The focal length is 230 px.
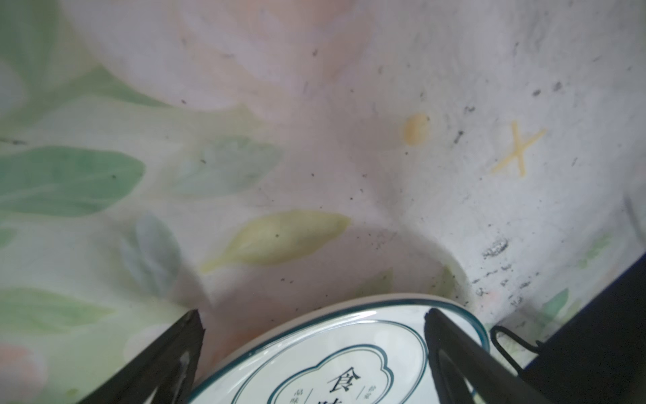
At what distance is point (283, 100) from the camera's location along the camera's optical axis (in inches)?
3.05

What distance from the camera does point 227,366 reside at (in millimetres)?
110

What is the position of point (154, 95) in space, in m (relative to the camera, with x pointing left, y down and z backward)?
(0.048, -0.028, -0.068)

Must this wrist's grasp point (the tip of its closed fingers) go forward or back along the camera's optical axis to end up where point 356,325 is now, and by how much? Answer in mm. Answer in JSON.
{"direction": "forward", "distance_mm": 30}

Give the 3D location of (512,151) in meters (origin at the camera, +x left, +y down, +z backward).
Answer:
(-0.098, -0.020, -0.113)

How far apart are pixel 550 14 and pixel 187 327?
179mm

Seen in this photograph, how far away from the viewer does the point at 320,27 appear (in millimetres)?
72

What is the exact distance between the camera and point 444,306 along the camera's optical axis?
13.5cm

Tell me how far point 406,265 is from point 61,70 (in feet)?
0.50

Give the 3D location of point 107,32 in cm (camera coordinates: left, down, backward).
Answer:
(5.6, -4.0, -6.0)

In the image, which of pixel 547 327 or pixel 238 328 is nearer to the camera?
pixel 238 328

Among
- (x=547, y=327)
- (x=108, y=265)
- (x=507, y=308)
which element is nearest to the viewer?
(x=108, y=265)

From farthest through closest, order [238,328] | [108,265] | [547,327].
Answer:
1. [547,327]
2. [238,328]
3. [108,265]

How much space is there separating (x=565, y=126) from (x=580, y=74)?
0.074 ft

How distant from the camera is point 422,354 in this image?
154 mm

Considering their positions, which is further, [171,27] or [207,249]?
[207,249]

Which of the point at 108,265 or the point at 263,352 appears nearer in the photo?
the point at 108,265

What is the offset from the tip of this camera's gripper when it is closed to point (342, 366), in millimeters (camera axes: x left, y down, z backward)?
(-17, 47, -43)

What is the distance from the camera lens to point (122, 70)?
0.211 ft

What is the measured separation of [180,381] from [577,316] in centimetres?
22.8

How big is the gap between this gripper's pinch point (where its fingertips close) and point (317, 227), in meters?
0.04

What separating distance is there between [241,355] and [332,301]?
0.05m

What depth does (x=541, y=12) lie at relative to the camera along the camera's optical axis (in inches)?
3.49

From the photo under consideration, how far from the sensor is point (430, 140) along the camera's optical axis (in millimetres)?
98

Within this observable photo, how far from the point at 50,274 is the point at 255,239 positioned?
0.07 meters

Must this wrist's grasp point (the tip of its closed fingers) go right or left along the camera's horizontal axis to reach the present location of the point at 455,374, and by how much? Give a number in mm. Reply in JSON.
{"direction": "right", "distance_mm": 51}

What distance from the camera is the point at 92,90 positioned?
0.211ft
